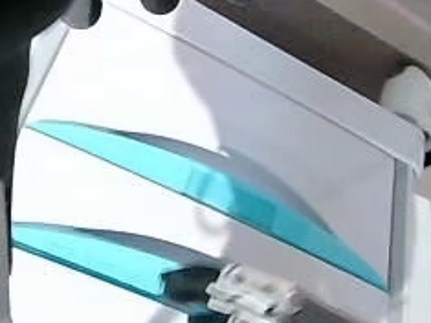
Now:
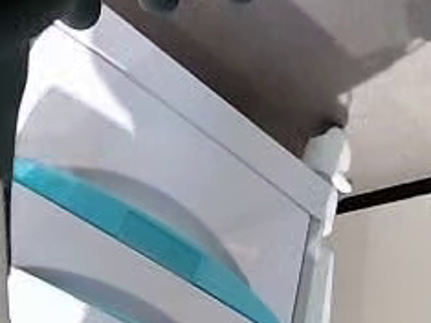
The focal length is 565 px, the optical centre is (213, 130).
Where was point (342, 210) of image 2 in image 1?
out of view
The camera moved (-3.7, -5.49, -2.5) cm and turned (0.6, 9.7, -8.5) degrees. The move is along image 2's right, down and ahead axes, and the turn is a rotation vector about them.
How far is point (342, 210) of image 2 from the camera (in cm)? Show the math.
Same point in image 1: out of view, so can't triangulate
Estimated depth ≈ 119.4 cm
